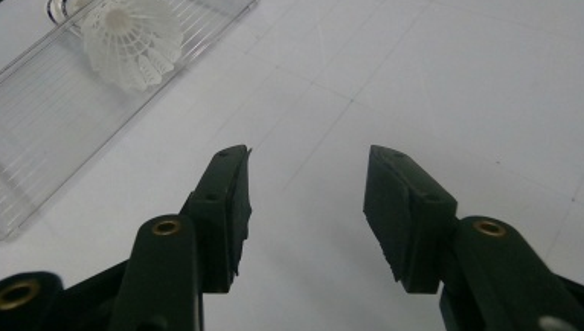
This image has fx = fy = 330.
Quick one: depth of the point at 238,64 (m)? 0.238
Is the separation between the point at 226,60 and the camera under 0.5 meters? Yes
